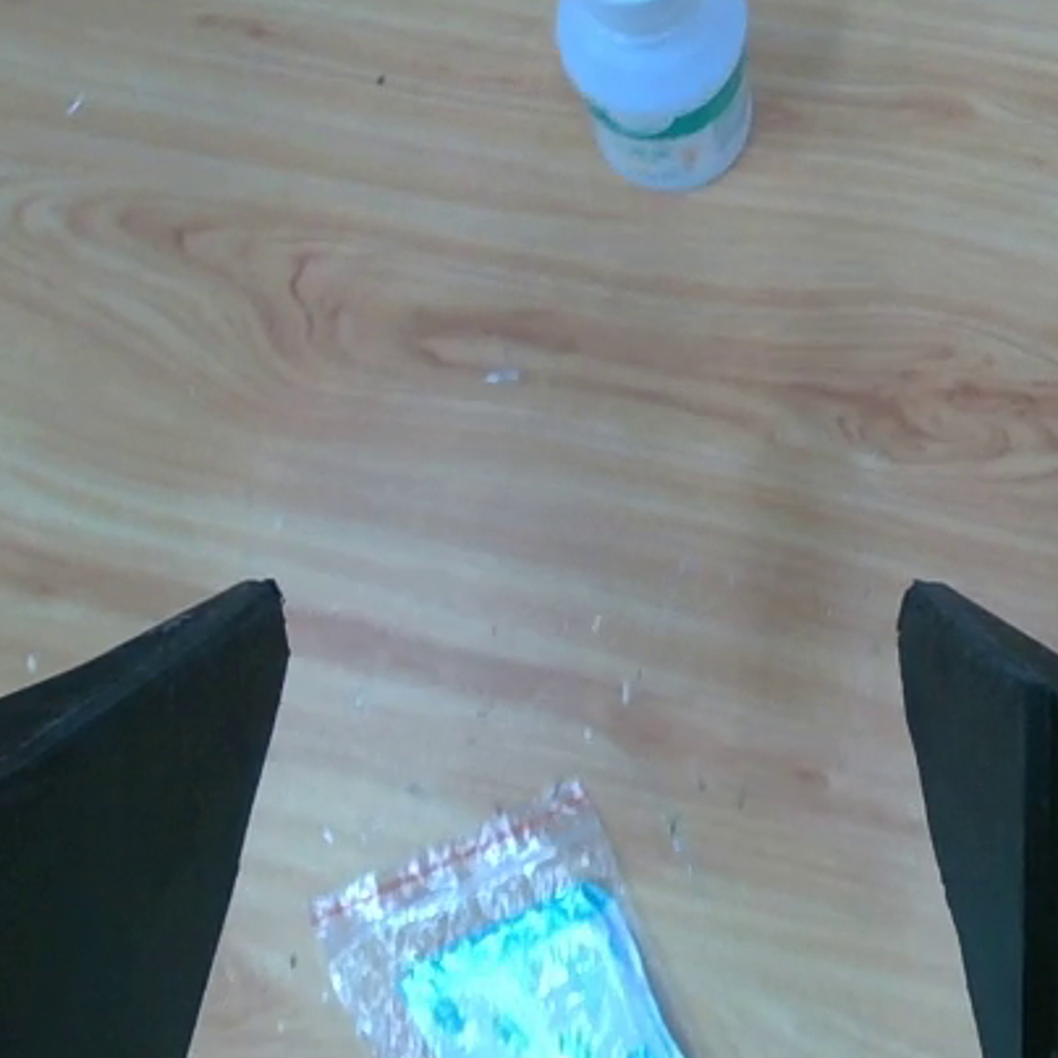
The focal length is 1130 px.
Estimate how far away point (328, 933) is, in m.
0.32
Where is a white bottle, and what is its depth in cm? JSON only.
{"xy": [648, 30], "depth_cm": 24.2}
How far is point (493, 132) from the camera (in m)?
0.34
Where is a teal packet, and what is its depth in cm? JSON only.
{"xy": [485, 954], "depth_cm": 31.3}
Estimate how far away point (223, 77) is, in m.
0.35
